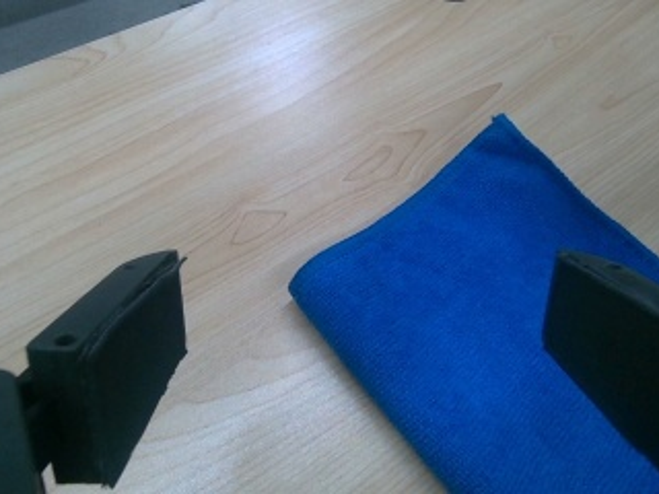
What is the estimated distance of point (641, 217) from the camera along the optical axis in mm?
238

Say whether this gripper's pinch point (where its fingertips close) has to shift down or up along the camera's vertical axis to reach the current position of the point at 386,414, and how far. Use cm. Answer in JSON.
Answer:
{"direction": "down", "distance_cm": 5.5}

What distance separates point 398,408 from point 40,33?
1472 millimetres

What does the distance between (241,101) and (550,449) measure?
0.232 metres

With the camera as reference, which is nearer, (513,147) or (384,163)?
(513,147)

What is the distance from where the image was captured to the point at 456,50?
30.5cm

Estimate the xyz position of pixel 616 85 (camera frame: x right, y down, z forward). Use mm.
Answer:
(188, -106, 296)

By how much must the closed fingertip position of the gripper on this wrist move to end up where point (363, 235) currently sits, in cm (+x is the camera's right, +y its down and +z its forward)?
(0.9, -1.3, 8.8)

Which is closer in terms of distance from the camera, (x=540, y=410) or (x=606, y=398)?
(x=606, y=398)

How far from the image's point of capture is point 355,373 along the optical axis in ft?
0.562

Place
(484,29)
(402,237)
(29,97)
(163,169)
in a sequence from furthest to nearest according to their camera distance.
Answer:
(484,29), (29,97), (163,169), (402,237)

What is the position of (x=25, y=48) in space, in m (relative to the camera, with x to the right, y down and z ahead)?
(-0.815, -0.534, 1.164)

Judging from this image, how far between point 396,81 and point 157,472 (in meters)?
0.248

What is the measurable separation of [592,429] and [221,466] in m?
0.143

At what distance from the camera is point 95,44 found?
28.5cm

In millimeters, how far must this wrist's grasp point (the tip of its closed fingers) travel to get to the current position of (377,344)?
67

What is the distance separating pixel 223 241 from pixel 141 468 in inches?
3.94

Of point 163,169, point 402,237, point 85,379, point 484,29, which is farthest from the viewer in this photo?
point 484,29

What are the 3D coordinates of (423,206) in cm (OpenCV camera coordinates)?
(4.6, -2.0, 22.2)

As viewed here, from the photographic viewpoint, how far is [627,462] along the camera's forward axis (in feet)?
0.562

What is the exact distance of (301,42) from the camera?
0.981 feet

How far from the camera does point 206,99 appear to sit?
26.4cm

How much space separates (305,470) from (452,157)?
17.7cm

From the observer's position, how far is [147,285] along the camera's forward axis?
0.081 meters

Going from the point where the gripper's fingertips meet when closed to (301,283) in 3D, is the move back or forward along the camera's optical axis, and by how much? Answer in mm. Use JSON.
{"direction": "forward", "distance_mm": 67}

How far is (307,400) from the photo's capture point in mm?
177

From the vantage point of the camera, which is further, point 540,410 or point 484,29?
point 484,29
